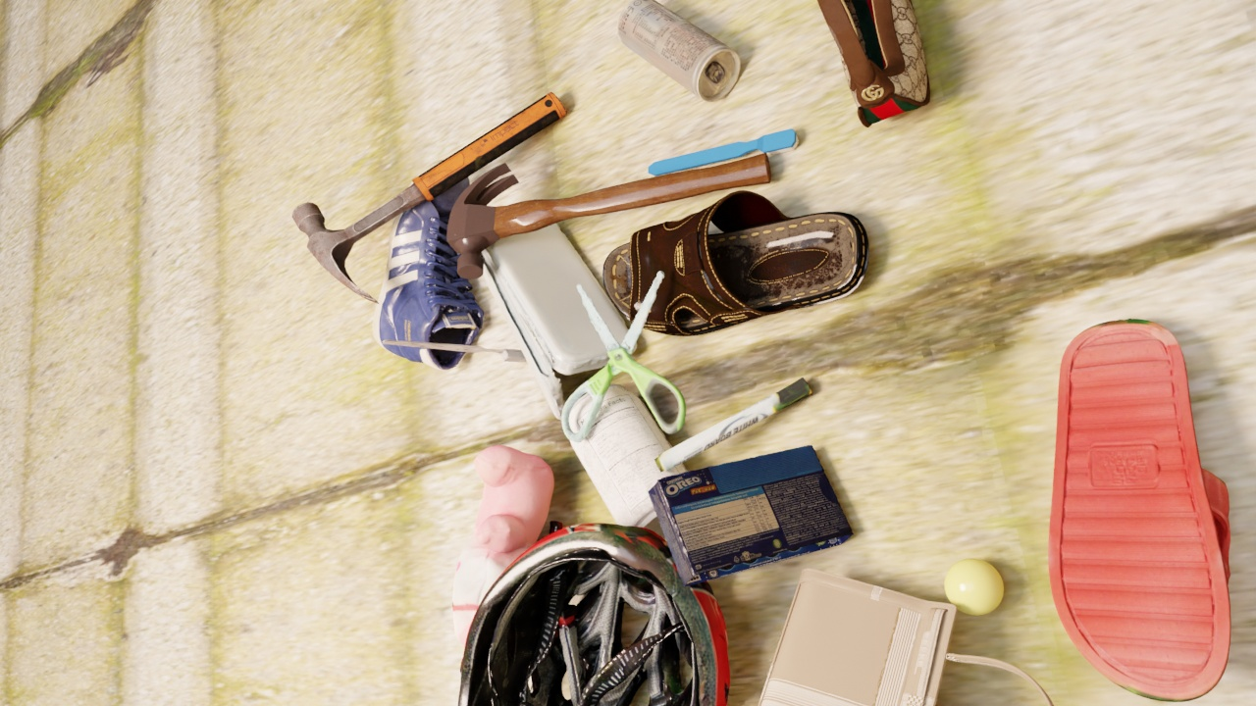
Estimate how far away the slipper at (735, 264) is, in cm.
80.0
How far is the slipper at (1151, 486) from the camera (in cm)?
59.1
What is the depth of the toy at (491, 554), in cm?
87.6
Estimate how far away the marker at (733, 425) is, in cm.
76.7
